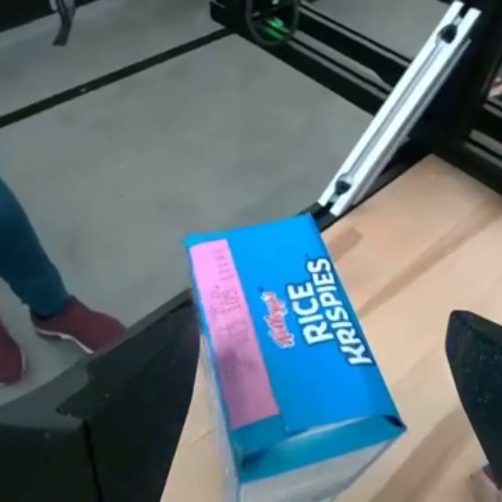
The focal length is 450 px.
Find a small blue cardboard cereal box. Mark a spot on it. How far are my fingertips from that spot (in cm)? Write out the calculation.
Where the fingertips would meet: at (325, 328), depth ~ 10.9 cm
Small blue cardboard cereal box: at (310, 423), depth ~ 9.5 cm
Forward = object depth - fingertip depth = 9.5 - 10.9 = -1.4 cm
Right of the fingertips ~ -0.5 cm
Down from the fingertips ~ 1.8 cm
Distance = sqrt(forward**2 + right**2 + down**2) = sqrt((-1.4)**2 + (-0.5)**2 + 1.8**2) = 2.3 cm
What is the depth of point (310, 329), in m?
0.11
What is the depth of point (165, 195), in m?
1.35
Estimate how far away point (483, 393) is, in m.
0.09
